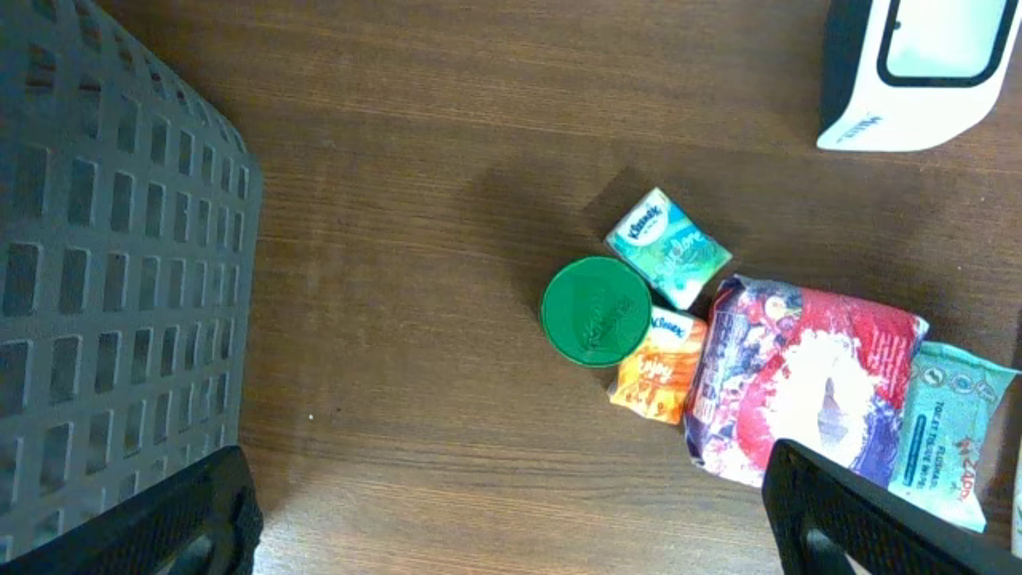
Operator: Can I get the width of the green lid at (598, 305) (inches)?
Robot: 2.6
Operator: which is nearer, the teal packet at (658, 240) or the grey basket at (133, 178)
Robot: grey basket
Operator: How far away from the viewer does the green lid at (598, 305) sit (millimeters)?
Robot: 310
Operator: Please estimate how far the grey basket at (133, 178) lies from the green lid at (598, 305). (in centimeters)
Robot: 25.1
